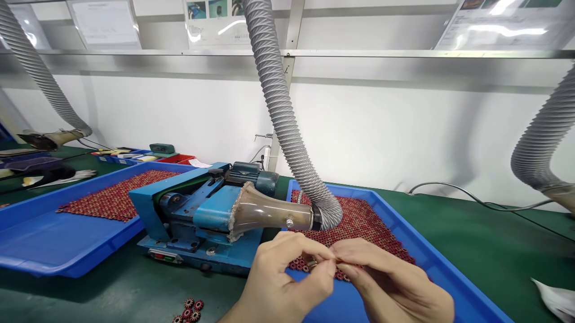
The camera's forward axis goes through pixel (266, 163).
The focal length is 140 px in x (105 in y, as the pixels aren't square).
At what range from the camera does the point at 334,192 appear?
0.649 metres

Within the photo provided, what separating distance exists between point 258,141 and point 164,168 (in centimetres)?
56.4

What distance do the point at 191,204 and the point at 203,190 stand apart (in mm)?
57

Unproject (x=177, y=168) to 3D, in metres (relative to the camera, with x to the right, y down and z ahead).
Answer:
(-0.490, 0.038, 0.771)

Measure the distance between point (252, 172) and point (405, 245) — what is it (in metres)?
0.539

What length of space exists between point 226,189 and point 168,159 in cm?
78.4

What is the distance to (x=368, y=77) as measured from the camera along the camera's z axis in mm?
614

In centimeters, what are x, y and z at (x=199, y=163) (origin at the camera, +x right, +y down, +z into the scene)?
(-24.5, 0.3, 50.7)

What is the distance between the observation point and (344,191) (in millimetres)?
648

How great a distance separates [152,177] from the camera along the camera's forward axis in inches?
28.66

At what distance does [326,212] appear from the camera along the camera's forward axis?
1.046 ft

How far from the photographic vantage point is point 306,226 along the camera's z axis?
12.10 inches

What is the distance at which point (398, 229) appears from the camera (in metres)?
0.450

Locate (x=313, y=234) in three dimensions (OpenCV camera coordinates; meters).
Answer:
(0.142, 0.290, 0.432)

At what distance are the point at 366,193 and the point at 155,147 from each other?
1.289 meters

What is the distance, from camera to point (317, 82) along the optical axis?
25.16 inches

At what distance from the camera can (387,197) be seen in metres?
0.819

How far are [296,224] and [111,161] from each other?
1205 mm
